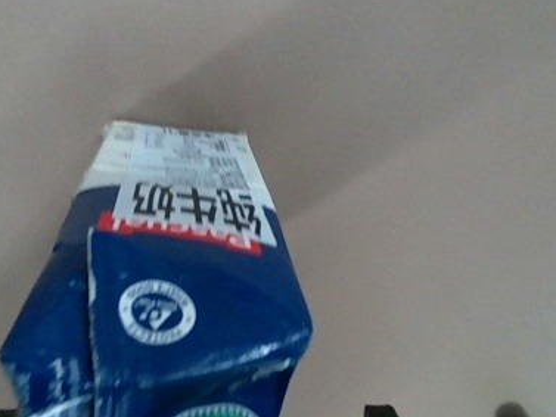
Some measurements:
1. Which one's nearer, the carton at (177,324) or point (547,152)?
The carton at (177,324).
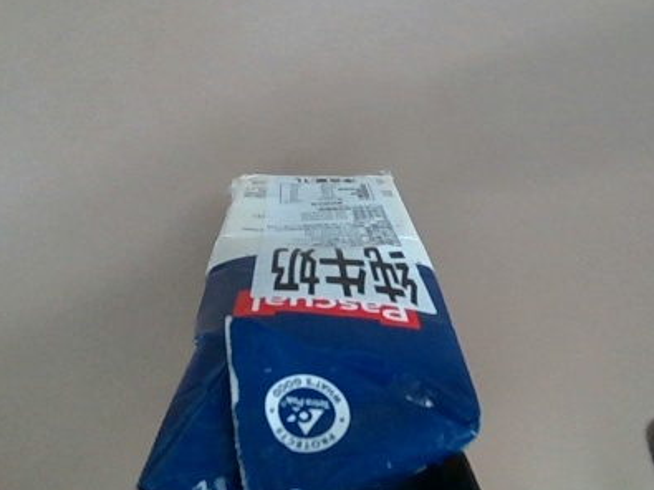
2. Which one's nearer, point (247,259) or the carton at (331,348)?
The carton at (331,348).
